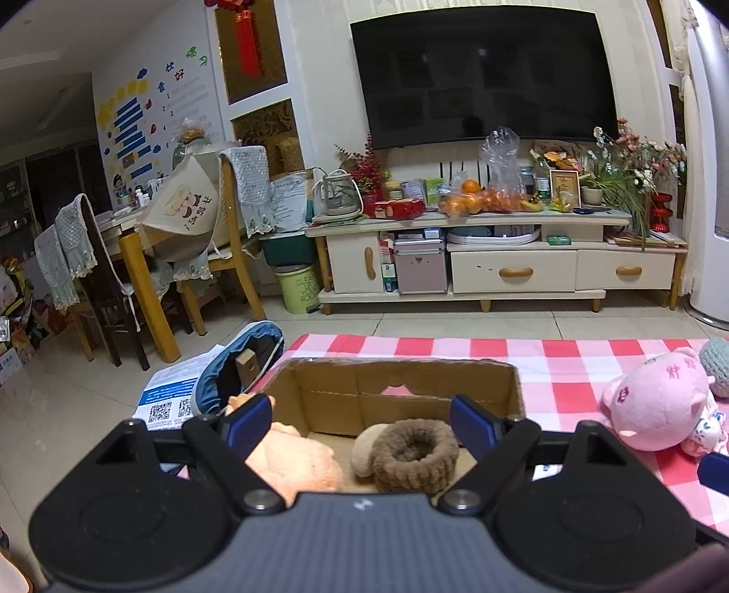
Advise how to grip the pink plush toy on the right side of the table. Close the gripper gently around its soft body and lift it without pulling on any small parts.
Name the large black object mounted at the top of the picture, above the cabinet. It is a flat-screen television.
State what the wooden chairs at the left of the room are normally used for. They are normally used for sitting on.
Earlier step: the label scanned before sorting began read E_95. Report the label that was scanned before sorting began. E_95
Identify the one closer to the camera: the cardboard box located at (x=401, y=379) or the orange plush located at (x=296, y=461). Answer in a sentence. The nearer one is the orange plush.
